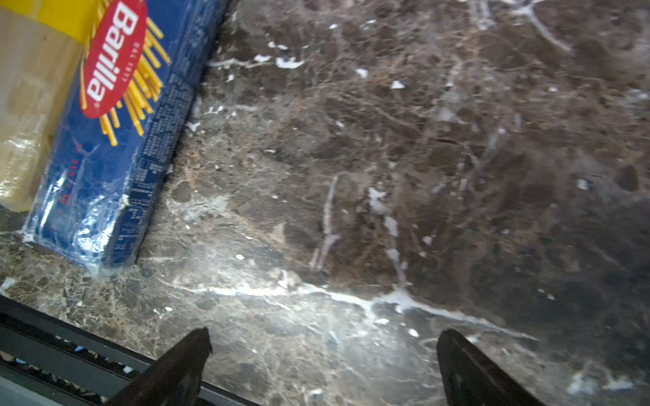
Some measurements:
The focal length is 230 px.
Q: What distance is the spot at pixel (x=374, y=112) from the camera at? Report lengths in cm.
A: 17.4
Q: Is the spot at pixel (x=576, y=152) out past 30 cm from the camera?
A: no
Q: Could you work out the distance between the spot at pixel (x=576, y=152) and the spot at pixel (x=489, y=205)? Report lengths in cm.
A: 7.0
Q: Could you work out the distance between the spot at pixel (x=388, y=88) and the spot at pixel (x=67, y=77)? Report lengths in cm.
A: 22.9
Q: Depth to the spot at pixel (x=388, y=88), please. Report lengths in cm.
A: 17.3
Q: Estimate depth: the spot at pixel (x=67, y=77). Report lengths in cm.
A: 15.9
